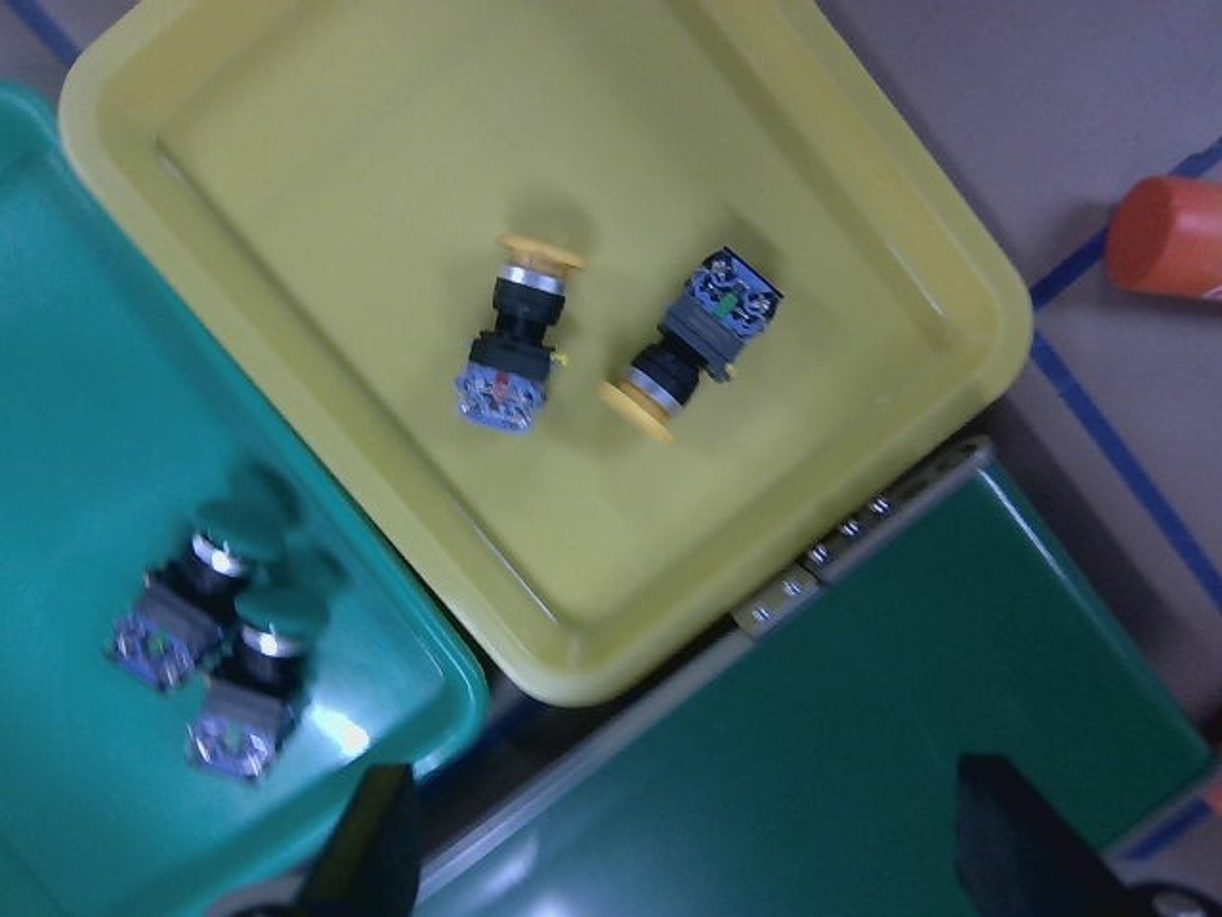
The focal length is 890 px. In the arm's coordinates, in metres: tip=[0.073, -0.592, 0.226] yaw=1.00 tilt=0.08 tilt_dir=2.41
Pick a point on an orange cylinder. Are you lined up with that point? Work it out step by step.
Orange cylinder: pixel (1165, 234)
Going straight down, the gripper lands at: (640, 580)
Offset right in the image ~ 0.206 m
Offset up in the image ~ 0.138 m
Image right, in the arm's axes = (cos(yaw), sin(yaw)) = (cos(1.00), sin(1.00)) = (0.540, 0.841)
Image up, in the arm's axes = (-sin(yaw), cos(yaw)) = (-0.841, 0.540)
Move = offset right * image right + offset up * image up = 0.206 * (0.540, 0.841) + 0.138 * (-0.841, 0.540) = (-0.005, 0.248) m
Target = tip + move = (0.073, -0.592) + (-0.005, 0.248) = (0.068, -0.344) m
Length of the move = sqrt((-0.005)**2 + 0.248**2) = 0.248 m
Lined up (within 0.02 m)? 0.248 >= 0.02, so no
